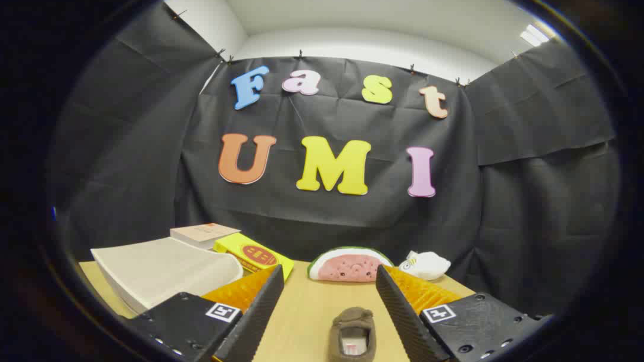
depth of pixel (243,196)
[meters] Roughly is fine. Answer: Pixel (243,196) sits about 0.94m away.
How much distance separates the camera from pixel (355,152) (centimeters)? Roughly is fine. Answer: About 97cm from the camera.
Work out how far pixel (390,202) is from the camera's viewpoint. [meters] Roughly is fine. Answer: Approximately 0.92m.
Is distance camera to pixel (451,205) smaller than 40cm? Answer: no
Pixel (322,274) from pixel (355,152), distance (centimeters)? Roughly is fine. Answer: 69cm or so.
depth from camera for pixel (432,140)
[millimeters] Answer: Close to 955mm.
